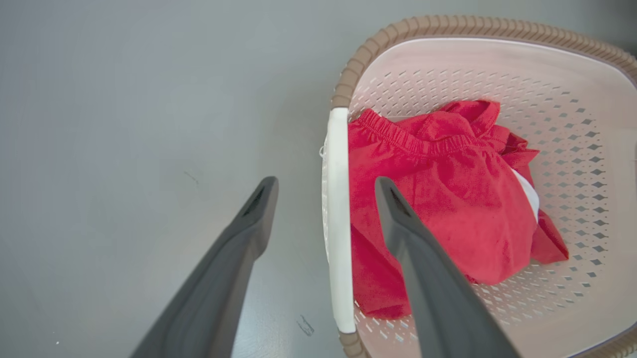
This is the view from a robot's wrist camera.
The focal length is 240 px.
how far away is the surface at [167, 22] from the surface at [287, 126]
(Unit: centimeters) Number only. 16.3
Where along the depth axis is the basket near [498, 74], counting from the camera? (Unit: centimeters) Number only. 19.7
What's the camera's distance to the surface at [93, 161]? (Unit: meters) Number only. 0.228
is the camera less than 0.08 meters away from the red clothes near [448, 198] no
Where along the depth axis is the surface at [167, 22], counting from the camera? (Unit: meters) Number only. 0.245
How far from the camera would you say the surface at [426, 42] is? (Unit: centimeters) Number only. 15.5
